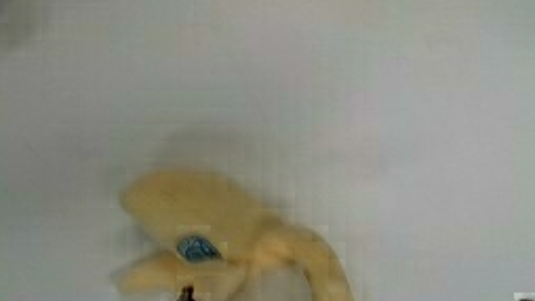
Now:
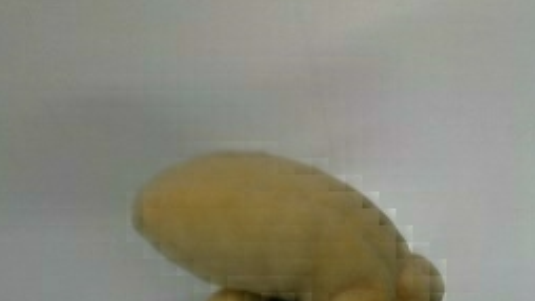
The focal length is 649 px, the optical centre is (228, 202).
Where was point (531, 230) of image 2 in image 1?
[527, 207]
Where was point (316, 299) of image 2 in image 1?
moved
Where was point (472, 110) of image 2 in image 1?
[457, 123]
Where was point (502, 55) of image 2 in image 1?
[469, 74]
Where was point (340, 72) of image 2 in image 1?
[344, 118]
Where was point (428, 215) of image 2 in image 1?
[443, 215]
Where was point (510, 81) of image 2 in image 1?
[481, 92]
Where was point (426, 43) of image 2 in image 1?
[406, 78]
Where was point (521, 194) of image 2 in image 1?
[512, 181]
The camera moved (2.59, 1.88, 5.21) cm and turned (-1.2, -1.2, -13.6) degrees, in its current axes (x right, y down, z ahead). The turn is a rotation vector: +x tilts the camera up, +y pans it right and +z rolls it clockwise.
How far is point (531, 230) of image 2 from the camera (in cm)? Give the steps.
In image 1: (527, 207)
Lens distortion: small
With the camera's turn undone = (527, 207) rotated by (1.2, 1.2, 13.6) degrees = (535, 266)
Shift in y = 266 - 230 = 36 px
Pixels from centre = 266 - 202 = 64 px
Depth = (focal length * move down - pixels from centre * move ahead) / shift = (649 * 1.88 - 64 * 5.21) / 36 = (1220.12 - 333.44) / 36 = 886.68 / 36 = 24.6 cm
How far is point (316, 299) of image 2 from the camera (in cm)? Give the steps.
In image 1: it moved, so can't triangulate
Depth ~ 16.4 cm
